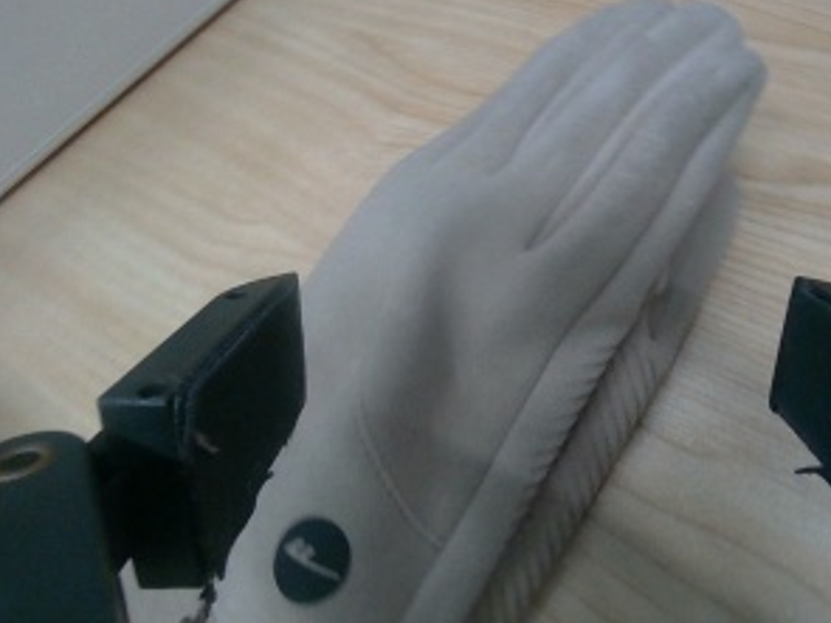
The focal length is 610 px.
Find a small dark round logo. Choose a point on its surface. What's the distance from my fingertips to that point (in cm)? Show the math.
Where the fingertips would meet: at (526, 320), depth: about 11.2 cm
Small dark round logo: at (311, 568), depth: about 9.3 cm
Ahead = object depth - fingertip depth = 9.3 - 11.2 = -1.9 cm
Right of the fingertips: about -3.4 cm
Down from the fingertips: about 3.7 cm
Distance = sqrt(ahead^2 + right^2 + down^2) = sqrt((-1.9)^2 + (-3.4)^2 + 3.7^2) = 5.4 cm
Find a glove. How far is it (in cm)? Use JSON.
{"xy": [505, 277], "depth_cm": 13.3}
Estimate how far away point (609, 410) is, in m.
0.145
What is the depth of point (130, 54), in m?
0.252
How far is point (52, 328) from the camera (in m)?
0.198
